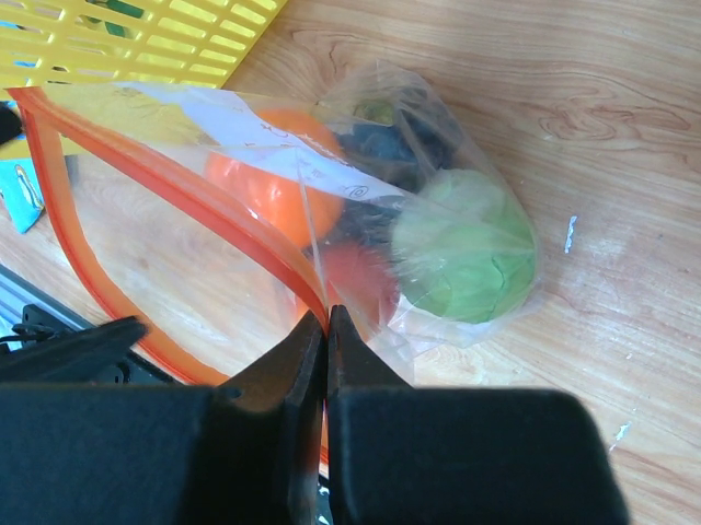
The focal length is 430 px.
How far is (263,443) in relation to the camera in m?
0.048

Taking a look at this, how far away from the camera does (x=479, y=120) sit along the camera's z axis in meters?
0.298

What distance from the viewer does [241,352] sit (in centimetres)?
42.8

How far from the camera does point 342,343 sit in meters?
0.104

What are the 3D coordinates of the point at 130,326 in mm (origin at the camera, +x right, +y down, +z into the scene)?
(-68, 21, 134)

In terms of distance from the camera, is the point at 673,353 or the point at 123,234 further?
the point at 123,234

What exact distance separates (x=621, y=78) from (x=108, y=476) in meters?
0.321

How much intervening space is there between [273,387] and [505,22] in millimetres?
297

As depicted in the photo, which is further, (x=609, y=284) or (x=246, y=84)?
(x=246, y=84)

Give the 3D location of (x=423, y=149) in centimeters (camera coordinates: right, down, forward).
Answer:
(5.3, -7.7, 29.4)

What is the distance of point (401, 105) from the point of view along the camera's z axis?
0.307 metres

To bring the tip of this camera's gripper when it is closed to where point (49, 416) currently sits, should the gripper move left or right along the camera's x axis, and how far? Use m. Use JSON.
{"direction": "left", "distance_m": 0.016}

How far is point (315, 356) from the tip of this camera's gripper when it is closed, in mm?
51

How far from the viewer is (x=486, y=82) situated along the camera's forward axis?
0.291m

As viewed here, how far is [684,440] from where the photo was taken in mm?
277

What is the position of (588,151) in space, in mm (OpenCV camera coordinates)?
(156, -70, 273)

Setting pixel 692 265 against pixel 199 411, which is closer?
pixel 199 411

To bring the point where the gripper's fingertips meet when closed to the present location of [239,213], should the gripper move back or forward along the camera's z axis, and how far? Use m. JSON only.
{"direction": "back", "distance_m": 0.034}

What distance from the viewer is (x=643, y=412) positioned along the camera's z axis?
28.5 centimetres

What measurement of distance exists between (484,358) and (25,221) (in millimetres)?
566

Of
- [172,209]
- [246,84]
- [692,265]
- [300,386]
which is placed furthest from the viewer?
[172,209]

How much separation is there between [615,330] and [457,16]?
240mm

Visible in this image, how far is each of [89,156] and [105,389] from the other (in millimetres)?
534

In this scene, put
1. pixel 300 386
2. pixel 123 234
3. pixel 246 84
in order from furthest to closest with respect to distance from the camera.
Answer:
pixel 123 234
pixel 246 84
pixel 300 386

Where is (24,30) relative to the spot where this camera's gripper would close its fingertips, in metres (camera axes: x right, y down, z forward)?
(-0.157, -0.136, 0.064)

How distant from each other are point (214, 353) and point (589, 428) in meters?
0.448

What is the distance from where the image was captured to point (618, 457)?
29.6 centimetres
